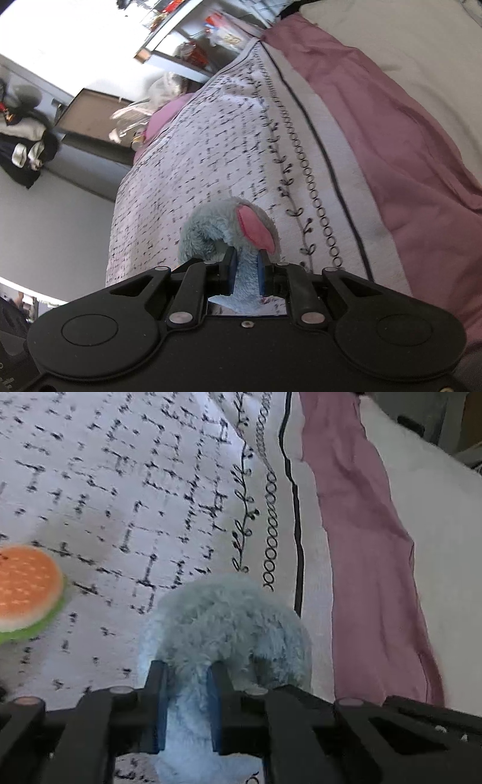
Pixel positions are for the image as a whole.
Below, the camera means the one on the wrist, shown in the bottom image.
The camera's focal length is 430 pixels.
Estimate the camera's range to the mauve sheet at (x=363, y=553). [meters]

About 0.390 meters.

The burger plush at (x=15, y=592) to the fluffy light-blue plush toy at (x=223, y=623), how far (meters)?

About 0.121 meters.

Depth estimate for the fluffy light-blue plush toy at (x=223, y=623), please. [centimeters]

About 16.0 centimeters.

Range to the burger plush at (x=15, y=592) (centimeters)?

About 20.6 centimeters.

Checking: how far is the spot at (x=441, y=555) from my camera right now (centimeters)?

About 50.5 centimeters.

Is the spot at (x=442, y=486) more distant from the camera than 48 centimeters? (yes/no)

Yes.

